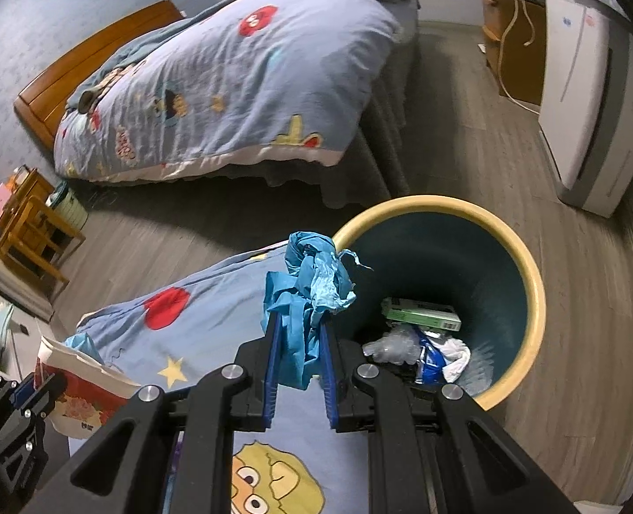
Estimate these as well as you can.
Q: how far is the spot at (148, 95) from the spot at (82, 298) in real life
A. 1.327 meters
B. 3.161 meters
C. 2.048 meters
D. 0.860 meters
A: D
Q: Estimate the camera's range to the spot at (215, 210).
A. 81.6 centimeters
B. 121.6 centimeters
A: A
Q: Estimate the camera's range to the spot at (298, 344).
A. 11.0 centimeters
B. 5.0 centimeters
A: A
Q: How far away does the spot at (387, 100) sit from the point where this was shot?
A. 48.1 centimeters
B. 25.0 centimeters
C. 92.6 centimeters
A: A
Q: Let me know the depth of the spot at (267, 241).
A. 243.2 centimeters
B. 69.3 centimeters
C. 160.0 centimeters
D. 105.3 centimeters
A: B
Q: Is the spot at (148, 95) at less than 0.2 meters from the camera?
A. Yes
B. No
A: B
